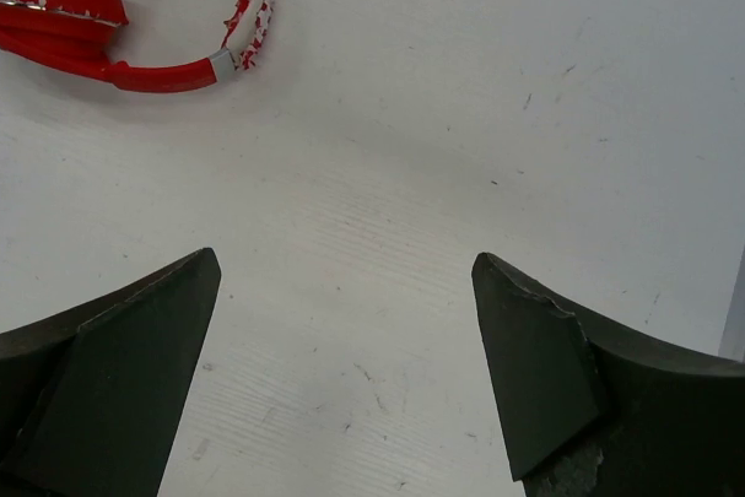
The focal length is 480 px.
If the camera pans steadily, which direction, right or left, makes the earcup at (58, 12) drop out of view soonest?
right
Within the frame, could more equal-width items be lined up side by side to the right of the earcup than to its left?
yes
